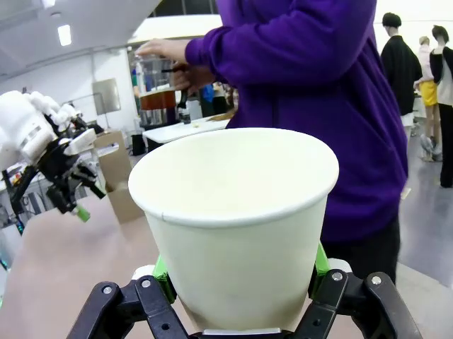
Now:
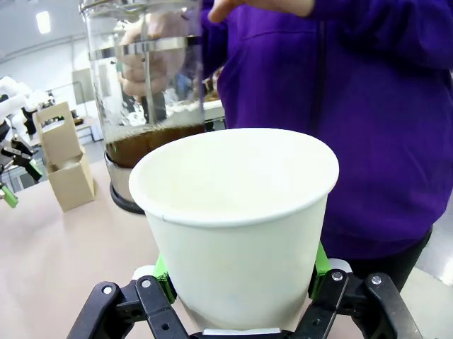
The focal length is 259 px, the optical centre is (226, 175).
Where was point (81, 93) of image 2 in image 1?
[102, 104]
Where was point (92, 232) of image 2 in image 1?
[152, 240]
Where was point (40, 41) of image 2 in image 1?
[61, 52]
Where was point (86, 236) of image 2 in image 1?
[148, 244]
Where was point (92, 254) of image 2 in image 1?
[156, 257]
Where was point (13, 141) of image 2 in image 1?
[79, 166]
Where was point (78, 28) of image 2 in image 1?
[98, 41]
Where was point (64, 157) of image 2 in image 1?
[119, 179]
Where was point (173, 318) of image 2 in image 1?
on the gripper
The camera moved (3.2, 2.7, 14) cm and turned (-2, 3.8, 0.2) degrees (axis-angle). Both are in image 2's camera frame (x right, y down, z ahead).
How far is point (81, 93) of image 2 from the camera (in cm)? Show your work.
Same point in image 1: (102, 104)
Lens distortion: too large to triangulate
Estimated depth ≈ 537.5 cm
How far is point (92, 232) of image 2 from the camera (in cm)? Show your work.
Same point in image 1: (152, 240)
Lens distortion: too large to triangulate
Estimated depth ≈ 39.7 cm
